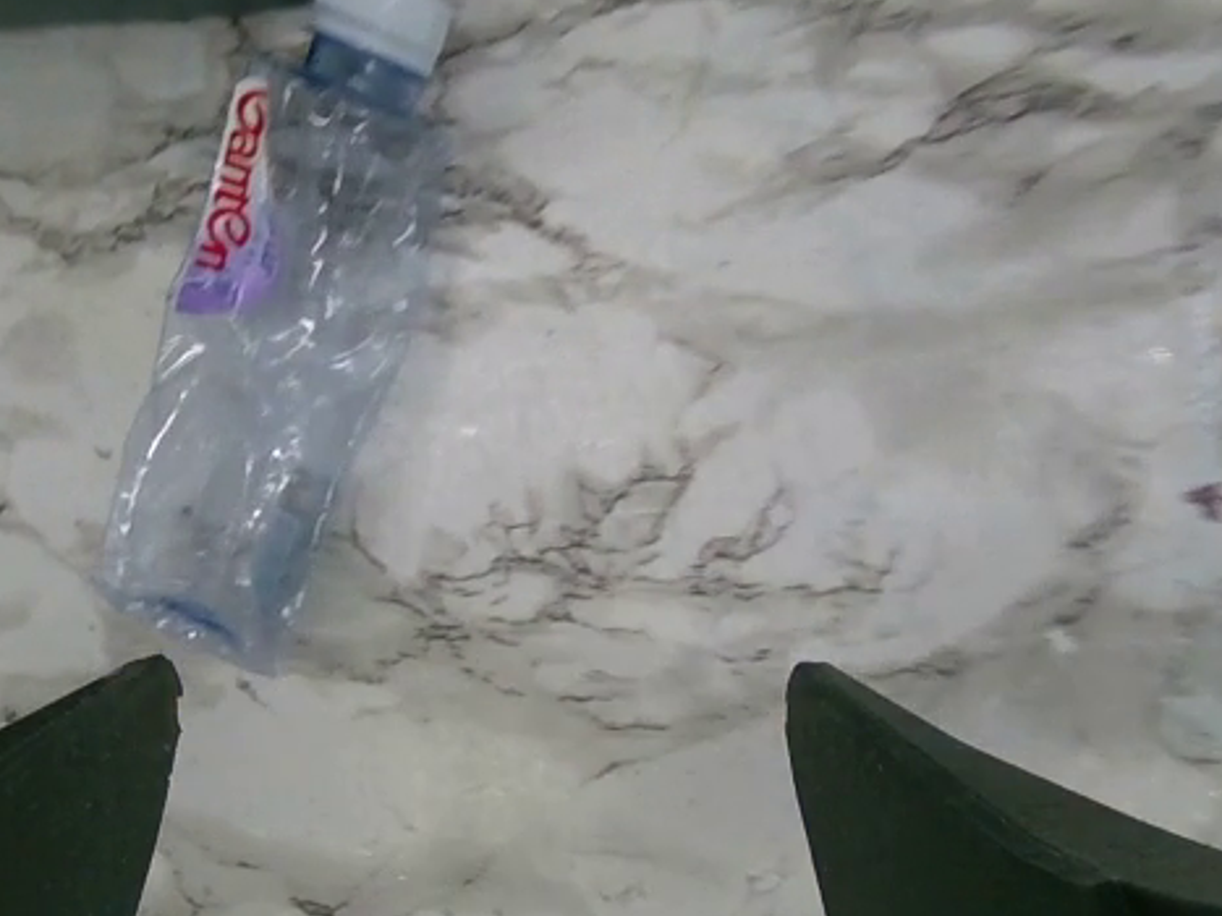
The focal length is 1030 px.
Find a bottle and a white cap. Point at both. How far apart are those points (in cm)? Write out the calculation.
Bottle: pixel (299, 289), depth: about 27.5 cm
White cap: pixel (370, 6), depth: about 23.6 cm
Offset in the image plane: about 6.1 cm
Depth offset = 27.5 - 23.6 = 3.9 cm
Total distance = sqrt(offset in the image plane^2 + depth offset^2) = sqrt(6.1^2 + 3.9^2) = 7.2 cm
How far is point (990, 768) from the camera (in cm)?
10.1
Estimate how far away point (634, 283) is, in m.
0.266
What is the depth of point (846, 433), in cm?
25.6
